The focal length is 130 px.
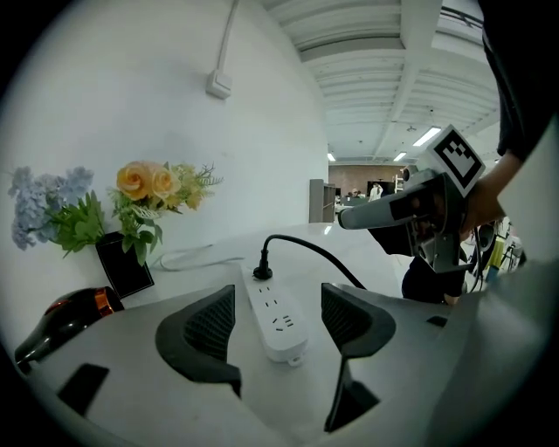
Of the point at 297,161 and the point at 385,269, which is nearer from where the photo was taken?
the point at 385,269

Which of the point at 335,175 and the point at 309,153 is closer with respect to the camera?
the point at 309,153

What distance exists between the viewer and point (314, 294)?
0.756 feet

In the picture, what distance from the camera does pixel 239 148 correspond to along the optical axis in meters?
0.497

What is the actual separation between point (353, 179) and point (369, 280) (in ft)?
16.875

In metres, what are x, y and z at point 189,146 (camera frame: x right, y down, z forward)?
(-0.279, -0.236, 0.327)

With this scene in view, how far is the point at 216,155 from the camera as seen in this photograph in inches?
16.27

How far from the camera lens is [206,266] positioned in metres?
0.313

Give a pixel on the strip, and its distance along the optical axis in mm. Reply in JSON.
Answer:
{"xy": [273, 319], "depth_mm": 145}

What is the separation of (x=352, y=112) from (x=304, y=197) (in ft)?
9.096

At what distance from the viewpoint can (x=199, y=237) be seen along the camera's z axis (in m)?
0.405

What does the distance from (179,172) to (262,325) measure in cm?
32.7

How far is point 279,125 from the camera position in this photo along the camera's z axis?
0.728m

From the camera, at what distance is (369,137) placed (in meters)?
3.154

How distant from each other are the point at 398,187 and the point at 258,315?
20.186ft

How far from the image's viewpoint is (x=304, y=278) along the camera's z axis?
0.281m

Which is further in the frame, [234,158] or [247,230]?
[247,230]

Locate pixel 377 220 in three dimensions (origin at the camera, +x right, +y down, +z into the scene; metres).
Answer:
(0.101, -0.002, 0.119)

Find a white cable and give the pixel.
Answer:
(182, 269)
